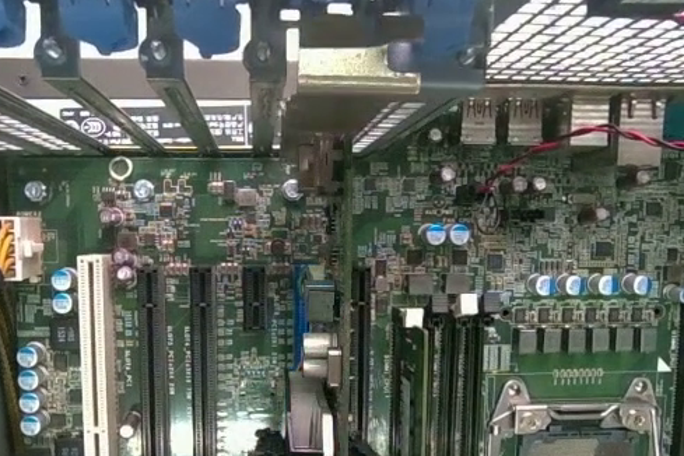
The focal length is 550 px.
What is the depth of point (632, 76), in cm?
17.5
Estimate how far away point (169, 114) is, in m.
0.151
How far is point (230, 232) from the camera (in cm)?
21.9
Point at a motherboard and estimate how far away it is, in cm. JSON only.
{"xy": [502, 315], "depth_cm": 22.7}
